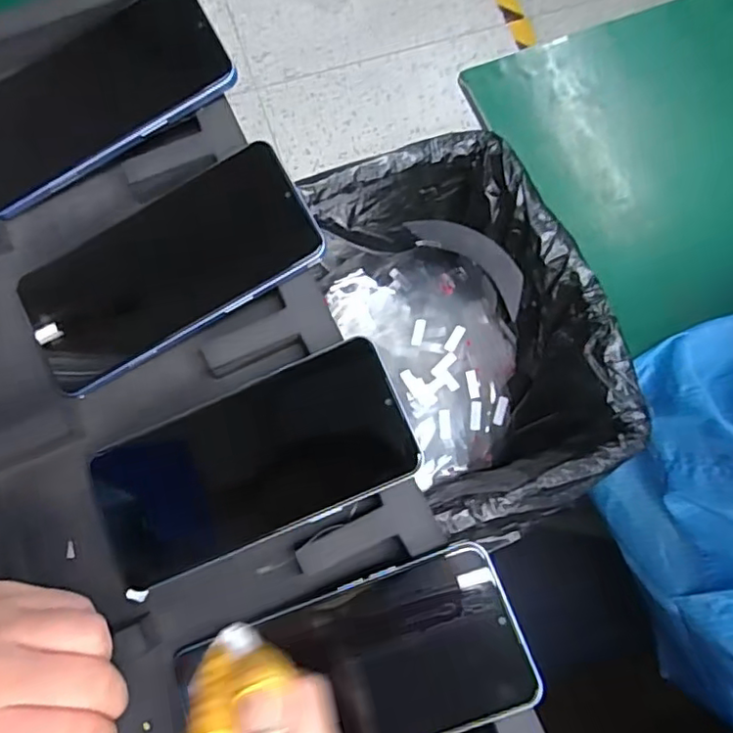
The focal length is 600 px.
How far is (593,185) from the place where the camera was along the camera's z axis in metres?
0.630

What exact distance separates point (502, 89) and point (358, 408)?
470mm

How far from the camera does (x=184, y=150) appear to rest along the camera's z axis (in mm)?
336

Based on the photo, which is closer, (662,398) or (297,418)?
(297,418)

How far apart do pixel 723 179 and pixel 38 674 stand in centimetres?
75.5

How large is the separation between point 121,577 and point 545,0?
1425 millimetres

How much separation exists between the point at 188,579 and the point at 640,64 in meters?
0.692

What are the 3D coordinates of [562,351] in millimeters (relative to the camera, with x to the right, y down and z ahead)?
(174, -13, 539)

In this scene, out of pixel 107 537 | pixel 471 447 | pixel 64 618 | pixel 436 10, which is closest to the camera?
pixel 64 618

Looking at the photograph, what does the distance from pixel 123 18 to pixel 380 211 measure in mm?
280

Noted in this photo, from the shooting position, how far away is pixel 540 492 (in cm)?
46.8

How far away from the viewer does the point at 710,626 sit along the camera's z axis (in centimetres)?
50.7

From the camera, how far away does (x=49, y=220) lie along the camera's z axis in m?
0.343

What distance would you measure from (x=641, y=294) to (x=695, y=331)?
0.073 m

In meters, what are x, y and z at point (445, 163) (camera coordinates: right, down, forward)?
(0.070, -0.180, 0.532)

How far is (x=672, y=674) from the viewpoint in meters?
0.639

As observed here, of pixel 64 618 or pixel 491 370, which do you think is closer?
pixel 64 618

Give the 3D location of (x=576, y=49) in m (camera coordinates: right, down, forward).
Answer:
(0.231, -0.349, 0.664)

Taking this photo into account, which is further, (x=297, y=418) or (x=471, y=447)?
(x=471, y=447)

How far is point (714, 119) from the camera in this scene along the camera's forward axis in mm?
680

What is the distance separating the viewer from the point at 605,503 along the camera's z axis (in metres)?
0.592

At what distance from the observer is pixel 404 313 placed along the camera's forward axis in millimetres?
704

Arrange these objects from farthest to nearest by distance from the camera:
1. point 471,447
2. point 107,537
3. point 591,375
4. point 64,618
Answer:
point 471,447
point 591,375
point 107,537
point 64,618
